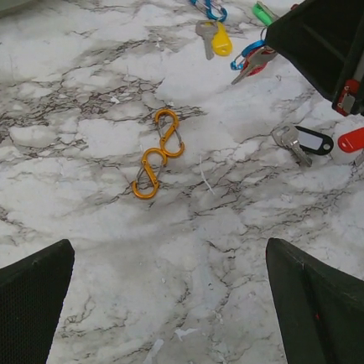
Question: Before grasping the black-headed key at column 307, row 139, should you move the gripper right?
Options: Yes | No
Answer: Yes

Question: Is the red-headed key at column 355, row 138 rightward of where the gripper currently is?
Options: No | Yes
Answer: Yes

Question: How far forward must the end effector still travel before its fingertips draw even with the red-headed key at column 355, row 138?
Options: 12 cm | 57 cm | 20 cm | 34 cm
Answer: 20 cm

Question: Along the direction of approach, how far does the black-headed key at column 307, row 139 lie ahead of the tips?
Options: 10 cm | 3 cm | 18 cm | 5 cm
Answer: 18 cm

